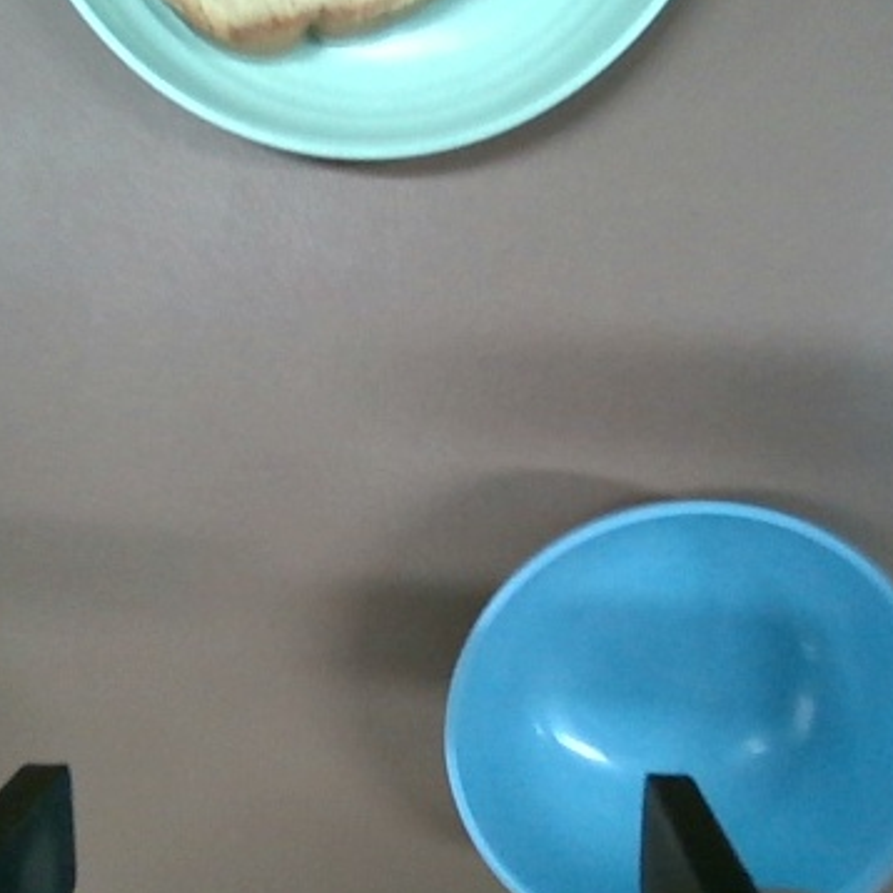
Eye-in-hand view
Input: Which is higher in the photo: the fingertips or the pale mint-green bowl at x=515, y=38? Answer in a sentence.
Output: The pale mint-green bowl at x=515, y=38 is higher in the photo.
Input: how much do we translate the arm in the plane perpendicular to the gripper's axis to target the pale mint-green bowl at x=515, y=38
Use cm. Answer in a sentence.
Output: In the wrist camera view, aligning the jaws with the pale mint-green bowl at x=515, y=38 takes a move of 3.7 cm to the right and 17.2 cm up.
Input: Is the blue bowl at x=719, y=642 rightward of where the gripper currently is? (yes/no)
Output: yes
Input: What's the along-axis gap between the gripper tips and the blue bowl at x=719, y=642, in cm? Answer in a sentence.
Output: The axial distance from the jaws to the blue bowl at x=719, y=642 is 14.2 cm.
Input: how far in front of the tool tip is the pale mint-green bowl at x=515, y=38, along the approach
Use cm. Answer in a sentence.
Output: The approach depth from the fingertips to the pale mint-green bowl at x=515, y=38 is about 12.7 cm.
